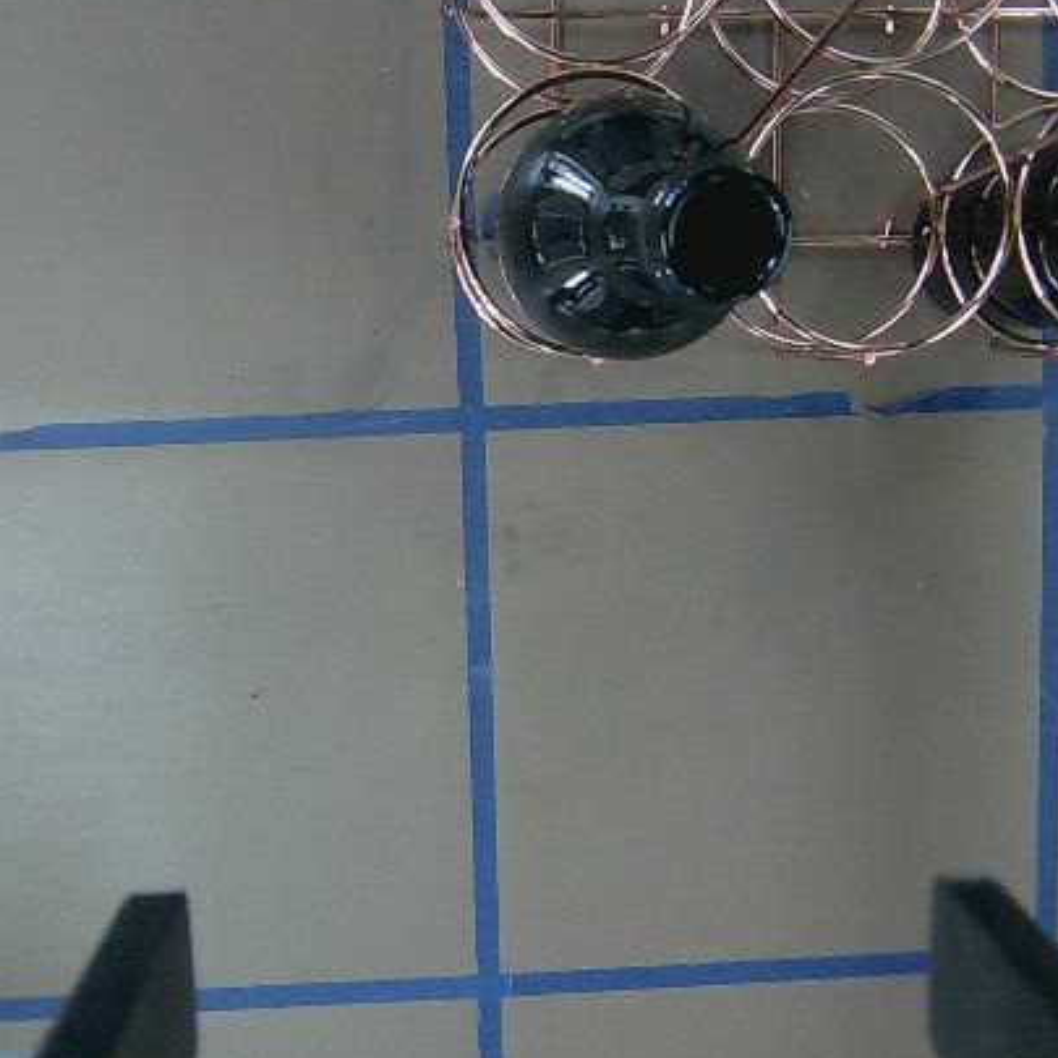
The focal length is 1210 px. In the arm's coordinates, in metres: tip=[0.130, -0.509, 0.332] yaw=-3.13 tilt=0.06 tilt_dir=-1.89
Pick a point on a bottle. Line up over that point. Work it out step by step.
Bottle: pixel (641, 228)
Going straight down, the gripper lands at: (480, 577)
Gap right in the picture ~ 0.027 m
Gap up in the picture ~ 0.104 m
Picture right, in the arm's axes = (cos(yaw), sin(yaw)) = (cos(-3.13), sin(-3.13)) = (-1.000, -0.012)
Picture up, in the arm's axes = (-sin(yaw), cos(yaw)) = (0.012, -1.000)
Move = gap right * picture right + gap up * picture up = 0.027 * (-1.000, -0.012) + 0.104 * (0.012, -1.000) = (-0.026, -0.104) m
New position = tip + move = (0.130, -0.509) + (-0.026, -0.104) = (0.104, -0.613) m
Length of the move = sqrt((-0.026)**2 + (-0.104)**2) = 0.107 m
Lined up to begin with (within 0.02 m)? 0.107 >= 0.02, so no
